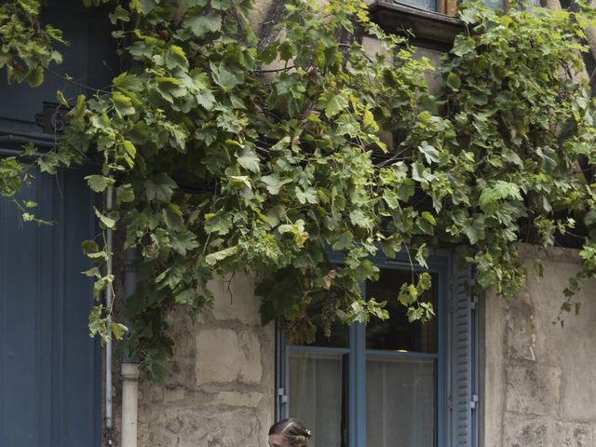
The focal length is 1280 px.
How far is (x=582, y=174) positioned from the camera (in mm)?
7309

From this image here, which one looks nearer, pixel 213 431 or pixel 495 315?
pixel 213 431

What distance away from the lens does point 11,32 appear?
16.9ft

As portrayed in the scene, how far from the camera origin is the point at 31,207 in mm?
5496

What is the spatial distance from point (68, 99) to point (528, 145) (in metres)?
2.53

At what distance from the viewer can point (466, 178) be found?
6.41m

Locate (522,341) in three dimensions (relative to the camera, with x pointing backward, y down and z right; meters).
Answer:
(-7.14, 0.66, 1.26)

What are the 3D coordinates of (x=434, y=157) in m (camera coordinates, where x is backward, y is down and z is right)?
(-6.21, -0.32, 0.66)

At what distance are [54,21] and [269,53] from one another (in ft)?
3.18

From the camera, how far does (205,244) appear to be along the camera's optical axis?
5336mm

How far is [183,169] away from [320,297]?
87 cm

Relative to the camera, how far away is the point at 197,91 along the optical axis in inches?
212

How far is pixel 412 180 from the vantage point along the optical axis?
19.9 ft

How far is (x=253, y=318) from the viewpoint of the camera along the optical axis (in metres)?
6.16

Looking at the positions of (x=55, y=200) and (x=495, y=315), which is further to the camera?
(x=495, y=315)

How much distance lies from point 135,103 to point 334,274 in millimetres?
1243

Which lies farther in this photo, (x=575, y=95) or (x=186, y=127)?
(x=575, y=95)

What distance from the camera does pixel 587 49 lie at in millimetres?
6789

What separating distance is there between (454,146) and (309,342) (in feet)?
4.06

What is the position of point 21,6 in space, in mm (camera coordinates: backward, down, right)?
(-5211, -886, -1125)

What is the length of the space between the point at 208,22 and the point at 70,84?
69 centimetres
